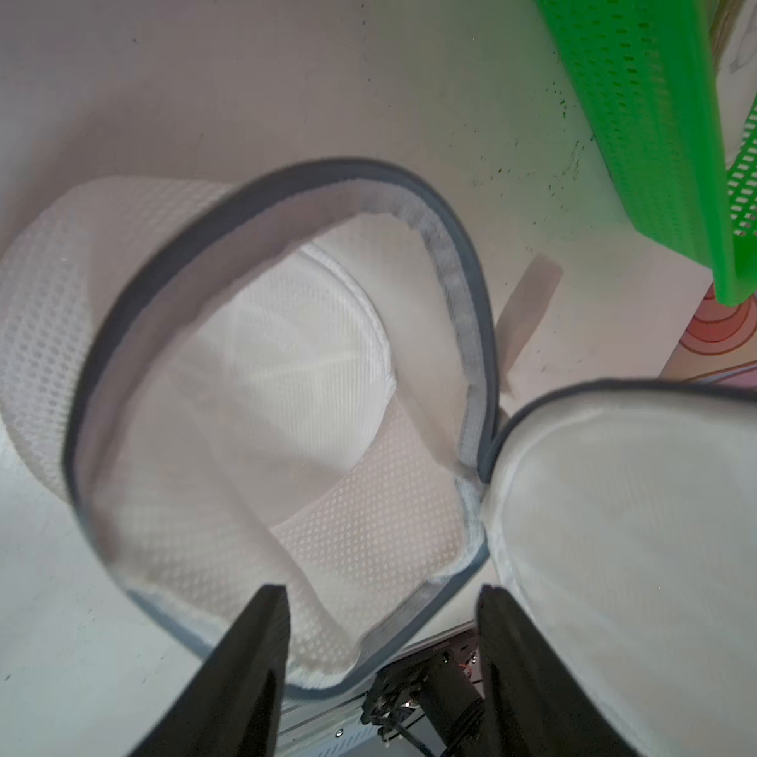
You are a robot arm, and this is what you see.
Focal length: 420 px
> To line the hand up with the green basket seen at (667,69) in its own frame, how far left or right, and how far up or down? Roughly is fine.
12 cm right / 11 cm up.
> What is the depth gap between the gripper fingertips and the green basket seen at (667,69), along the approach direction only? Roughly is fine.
14 cm.
